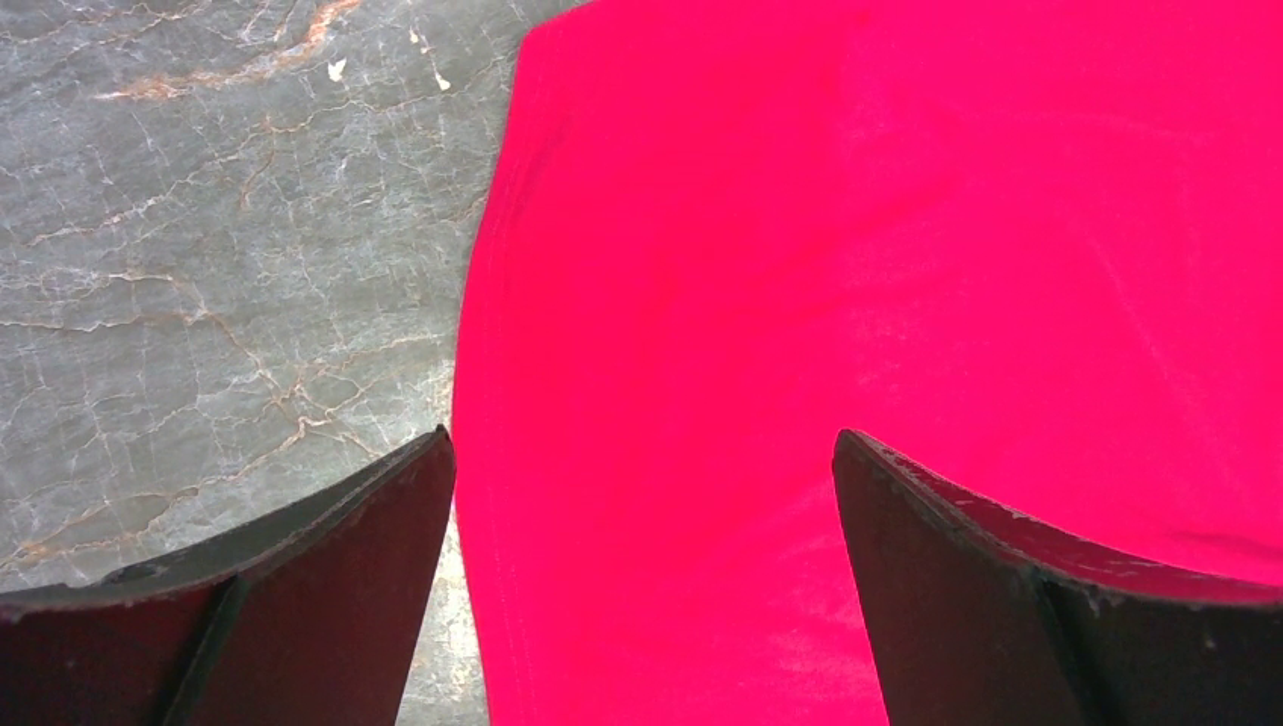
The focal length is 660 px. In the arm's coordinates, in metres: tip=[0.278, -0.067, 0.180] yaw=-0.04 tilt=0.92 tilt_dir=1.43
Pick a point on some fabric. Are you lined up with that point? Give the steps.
Fabric: pixel (848, 273)
Going straight down, the gripper lands at: (600, 413)
Gap right in the picture ≈ 0.125 m
Gap up in the picture ≈ 0.070 m
Picture right, in the arm's axes = (cos(yaw), sin(yaw)) = (cos(-0.04), sin(-0.04)) = (0.999, -0.040)
Picture up, in the arm's axes = (-sin(yaw), cos(yaw)) = (0.040, 0.999)
Move = gap right * picture right + gap up * picture up = 0.125 * (0.999, -0.040) + 0.070 * (0.040, 0.999) = (0.128, 0.065) m
New position = tip + move = (0.278, -0.067) + (0.128, 0.065) = (0.406, -0.002) m
Length of the move = sqrt(0.128^2 + 0.065^2) = 0.144 m
Lined up (within 0.02 m)? 0.144 >= 0.02, so no
